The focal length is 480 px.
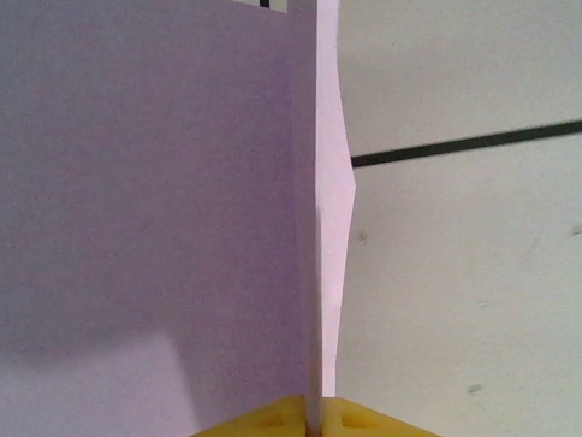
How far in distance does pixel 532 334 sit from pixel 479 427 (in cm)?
2.9

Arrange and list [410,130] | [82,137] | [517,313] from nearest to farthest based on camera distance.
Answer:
[517,313] < [410,130] < [82,137]

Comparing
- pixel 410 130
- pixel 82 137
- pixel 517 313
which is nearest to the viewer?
pixel 517 313

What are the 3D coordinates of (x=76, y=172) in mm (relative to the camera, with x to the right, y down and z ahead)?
(-74, -16, 166)

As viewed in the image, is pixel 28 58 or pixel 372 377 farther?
pixel 28 58

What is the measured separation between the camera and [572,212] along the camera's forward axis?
0.125 metres

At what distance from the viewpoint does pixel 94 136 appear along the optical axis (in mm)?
165

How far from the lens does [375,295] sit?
14.2 cm

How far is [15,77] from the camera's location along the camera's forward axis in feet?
0.571

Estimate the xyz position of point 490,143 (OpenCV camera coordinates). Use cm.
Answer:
(5.8, -2.2, 13.7)

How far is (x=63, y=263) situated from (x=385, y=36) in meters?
0.132

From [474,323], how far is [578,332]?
1.02 inches

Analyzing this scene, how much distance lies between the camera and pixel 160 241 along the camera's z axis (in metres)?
0.152

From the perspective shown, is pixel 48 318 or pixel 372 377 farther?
pixel 48 318

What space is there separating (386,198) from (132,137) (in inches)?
3.34

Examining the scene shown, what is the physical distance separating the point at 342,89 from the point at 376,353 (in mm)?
85

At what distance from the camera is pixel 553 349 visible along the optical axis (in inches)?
4.76

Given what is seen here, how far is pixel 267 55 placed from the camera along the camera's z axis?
15.7 cm

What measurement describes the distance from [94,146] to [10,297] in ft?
0.218

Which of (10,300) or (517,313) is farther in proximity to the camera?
(10,300)

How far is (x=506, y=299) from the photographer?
12.8cm

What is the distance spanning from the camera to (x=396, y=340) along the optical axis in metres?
0.137

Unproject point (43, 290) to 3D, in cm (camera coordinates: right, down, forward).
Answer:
(-8.7, 2.5, 16.8)
